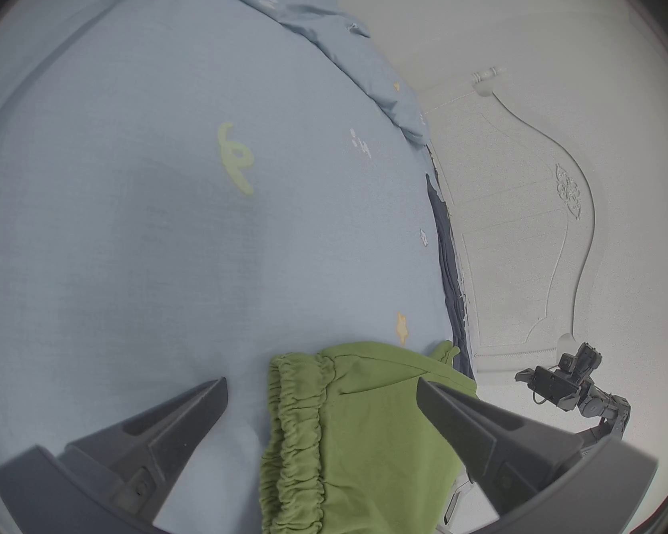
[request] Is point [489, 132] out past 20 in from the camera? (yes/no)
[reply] yes
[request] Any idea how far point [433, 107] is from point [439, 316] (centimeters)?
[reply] 110.8 cm
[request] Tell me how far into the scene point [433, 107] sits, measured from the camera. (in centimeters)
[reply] 88.5 cm
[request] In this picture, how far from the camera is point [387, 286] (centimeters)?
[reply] 22.1 cm
